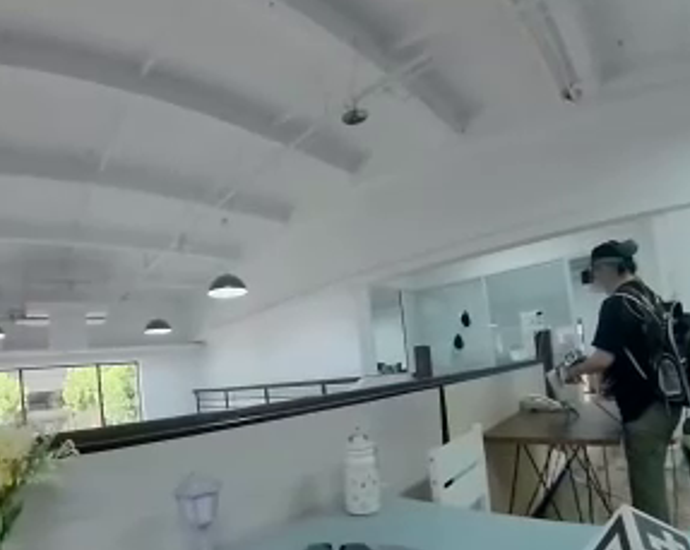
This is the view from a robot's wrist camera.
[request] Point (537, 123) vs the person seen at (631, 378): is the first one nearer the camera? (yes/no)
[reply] no
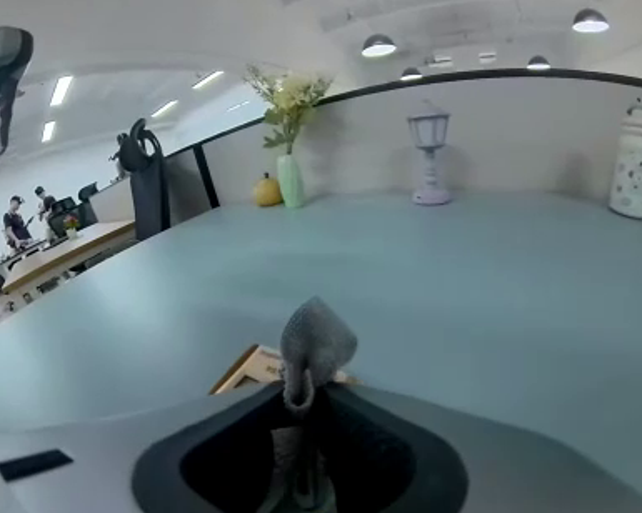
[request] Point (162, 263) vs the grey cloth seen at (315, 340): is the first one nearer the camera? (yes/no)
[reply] no
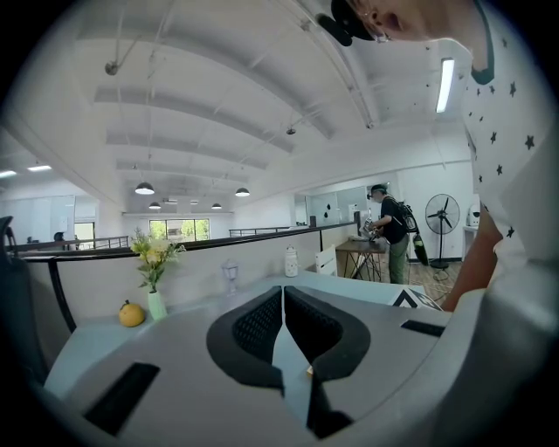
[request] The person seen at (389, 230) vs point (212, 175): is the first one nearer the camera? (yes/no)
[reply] yes
